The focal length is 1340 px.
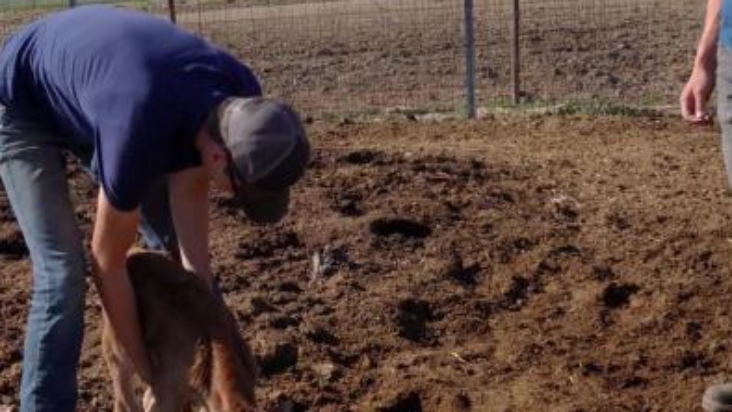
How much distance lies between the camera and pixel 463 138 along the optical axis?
11.8 metres

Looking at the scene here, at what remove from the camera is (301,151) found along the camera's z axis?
152 inches

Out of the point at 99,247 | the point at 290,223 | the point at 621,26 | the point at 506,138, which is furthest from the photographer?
the point at 621,26

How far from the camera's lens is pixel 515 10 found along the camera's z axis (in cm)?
1361

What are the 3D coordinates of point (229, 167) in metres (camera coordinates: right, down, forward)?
(-0.40, -0.11, 3.90)

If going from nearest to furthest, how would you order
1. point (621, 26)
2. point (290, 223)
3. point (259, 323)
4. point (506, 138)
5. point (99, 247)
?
point (99, 247)
point (259, 323)
point (290, 223)
point (506, 138)
point (621, 26)

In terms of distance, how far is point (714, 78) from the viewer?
5539 millimetres

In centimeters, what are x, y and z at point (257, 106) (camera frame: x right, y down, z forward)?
(-31, -28, 383)

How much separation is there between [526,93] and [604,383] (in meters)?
9.72

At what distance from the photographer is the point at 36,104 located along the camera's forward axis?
460 cm

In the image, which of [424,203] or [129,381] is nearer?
[129,381]

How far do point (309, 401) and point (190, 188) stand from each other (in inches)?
58.3

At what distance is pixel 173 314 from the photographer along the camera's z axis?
467 centimetres

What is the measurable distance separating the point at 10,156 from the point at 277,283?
2.94m

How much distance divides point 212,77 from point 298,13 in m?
22.2

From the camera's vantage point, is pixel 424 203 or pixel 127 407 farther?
pixel 424 203

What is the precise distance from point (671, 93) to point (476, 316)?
865cm

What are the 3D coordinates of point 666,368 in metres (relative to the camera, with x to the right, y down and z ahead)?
(1.34, 0.73, 6.07)

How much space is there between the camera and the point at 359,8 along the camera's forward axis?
83.9ft

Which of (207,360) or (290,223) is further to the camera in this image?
(290,223)

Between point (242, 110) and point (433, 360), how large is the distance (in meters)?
2.74

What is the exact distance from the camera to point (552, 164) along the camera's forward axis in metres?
10.1

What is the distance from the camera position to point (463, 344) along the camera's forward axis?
653cm
